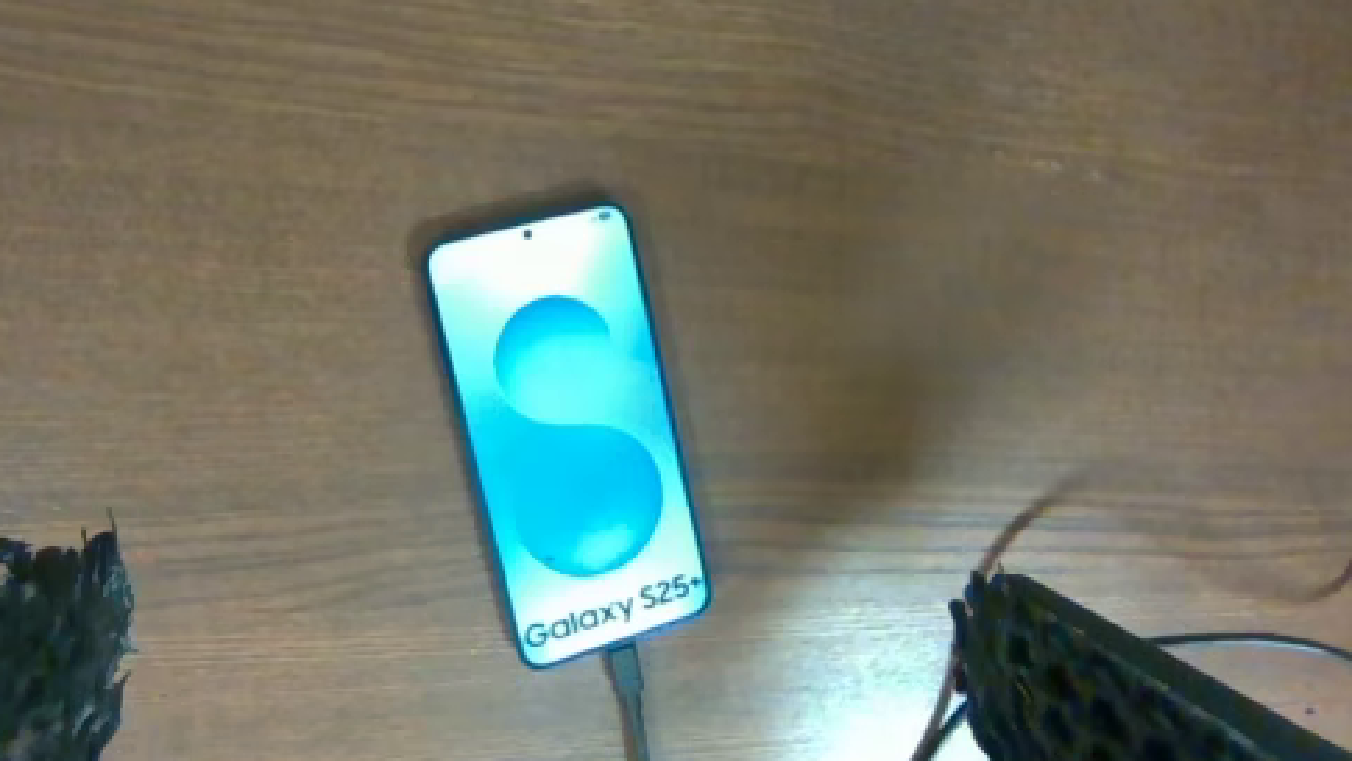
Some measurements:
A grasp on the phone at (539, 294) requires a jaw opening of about 7.3 centimetres.
